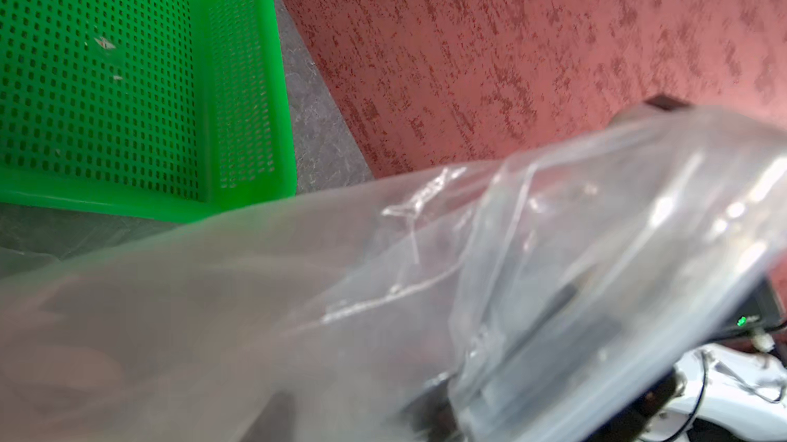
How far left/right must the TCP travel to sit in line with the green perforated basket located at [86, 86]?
10.3in left.
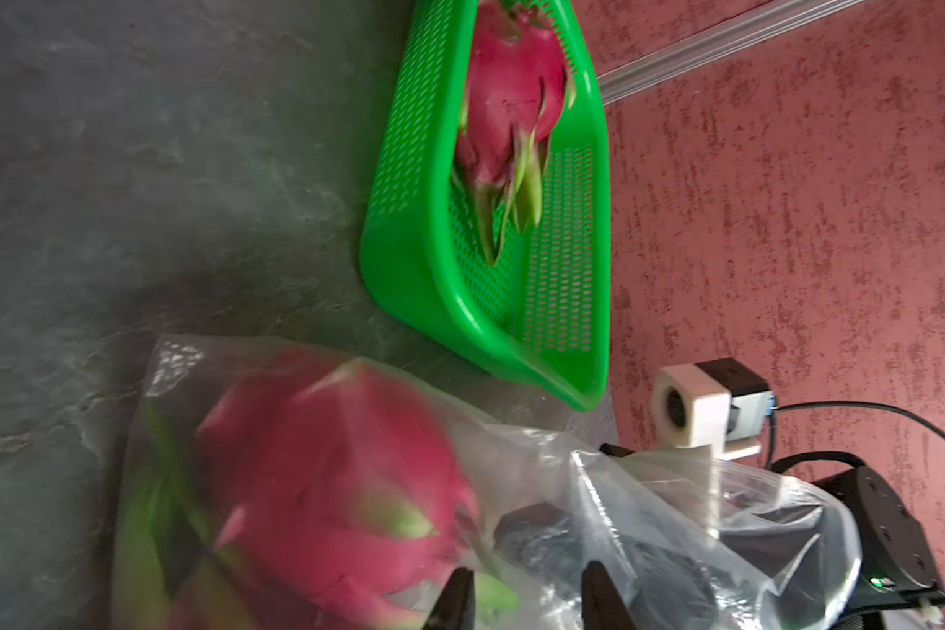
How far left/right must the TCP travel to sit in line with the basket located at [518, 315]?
0.4in left.
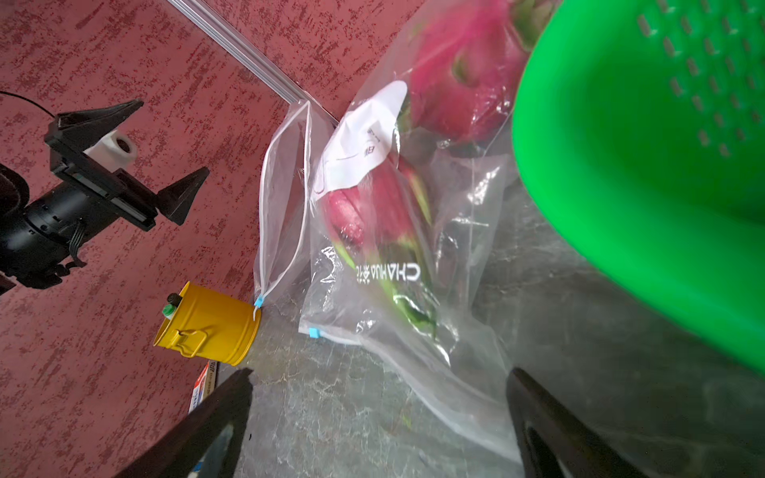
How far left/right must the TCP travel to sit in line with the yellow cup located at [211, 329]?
9.7in left.
